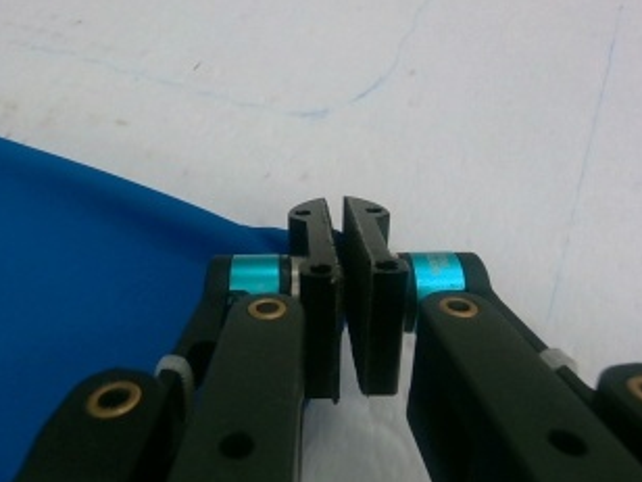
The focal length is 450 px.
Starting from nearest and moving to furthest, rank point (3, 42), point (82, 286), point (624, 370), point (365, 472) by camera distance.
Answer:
point (624, 370), point (365, 472), point (82, 286), point (3, 42)

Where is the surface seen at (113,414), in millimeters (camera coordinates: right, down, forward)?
(-26, 21, 54)

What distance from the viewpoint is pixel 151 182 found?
0.506 ft

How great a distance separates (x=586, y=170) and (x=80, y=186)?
0.540 ft

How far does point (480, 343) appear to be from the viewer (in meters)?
0.067

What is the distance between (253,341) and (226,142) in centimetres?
11.1

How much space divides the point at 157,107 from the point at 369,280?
129 millimetres

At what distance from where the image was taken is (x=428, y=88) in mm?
169

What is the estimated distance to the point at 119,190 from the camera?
0.479ft

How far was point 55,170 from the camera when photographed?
153 mm

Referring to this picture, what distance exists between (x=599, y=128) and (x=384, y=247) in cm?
10.7

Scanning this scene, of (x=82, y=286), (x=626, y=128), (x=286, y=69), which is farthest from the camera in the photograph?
(x=286, y=69)

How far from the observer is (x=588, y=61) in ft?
0.563

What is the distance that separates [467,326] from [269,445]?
37mm

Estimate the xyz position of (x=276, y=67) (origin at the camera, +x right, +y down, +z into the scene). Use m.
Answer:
(-0.018, -0.069, 0.181)

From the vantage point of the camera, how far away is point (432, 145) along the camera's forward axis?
0.155 metres

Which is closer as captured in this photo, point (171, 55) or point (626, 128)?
point (626, 128)

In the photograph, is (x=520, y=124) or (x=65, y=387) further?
(x=520, y=124)

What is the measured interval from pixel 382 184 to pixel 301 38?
8.3 centimetres

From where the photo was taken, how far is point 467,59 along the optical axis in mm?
176

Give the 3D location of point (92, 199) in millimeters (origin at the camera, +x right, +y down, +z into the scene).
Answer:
(-77, -14, 147)

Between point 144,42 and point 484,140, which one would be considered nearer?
point 484,140

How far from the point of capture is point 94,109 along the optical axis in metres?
0.176
